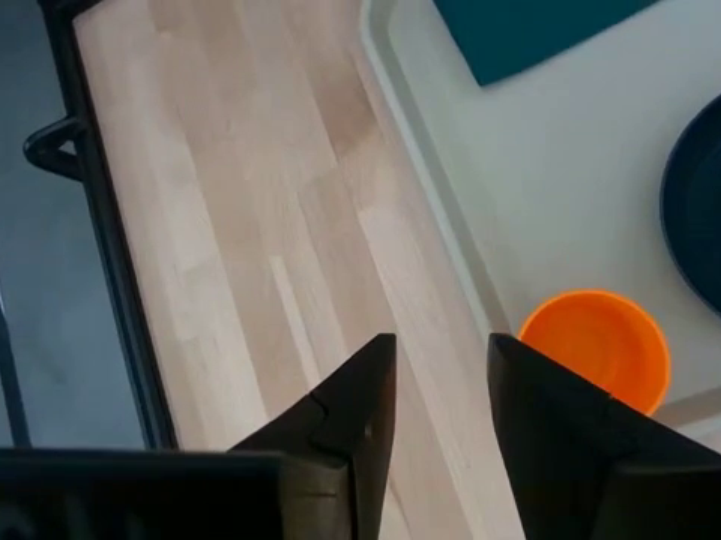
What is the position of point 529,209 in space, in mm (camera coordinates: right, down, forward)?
(136, -49, 385)

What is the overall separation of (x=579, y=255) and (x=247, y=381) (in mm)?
305

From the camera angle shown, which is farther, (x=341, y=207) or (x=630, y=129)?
(x=341, y=207)

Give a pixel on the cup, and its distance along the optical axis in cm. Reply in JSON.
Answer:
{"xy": [595, 348], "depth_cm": 33.6}

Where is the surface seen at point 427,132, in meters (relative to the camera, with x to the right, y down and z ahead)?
(0.058, -0.119, 0.419)

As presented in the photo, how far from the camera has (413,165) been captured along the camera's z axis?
406mm

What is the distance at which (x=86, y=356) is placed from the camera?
155.2cm

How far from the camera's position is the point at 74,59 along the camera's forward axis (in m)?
0.554

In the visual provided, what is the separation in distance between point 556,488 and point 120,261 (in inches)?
19.96

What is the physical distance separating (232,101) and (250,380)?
10.84 inches

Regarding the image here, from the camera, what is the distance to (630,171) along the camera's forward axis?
363mm

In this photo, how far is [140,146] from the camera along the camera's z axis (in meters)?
0.522

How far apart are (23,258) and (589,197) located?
1.860m

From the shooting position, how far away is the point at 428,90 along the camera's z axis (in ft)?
1.393

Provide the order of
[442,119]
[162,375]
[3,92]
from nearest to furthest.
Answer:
1. [442,119]
2. [162,375]
3. [3,92]

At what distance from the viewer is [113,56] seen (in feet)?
1.803

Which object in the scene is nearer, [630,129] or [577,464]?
[577,464]

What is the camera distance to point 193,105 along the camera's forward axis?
0.507 m
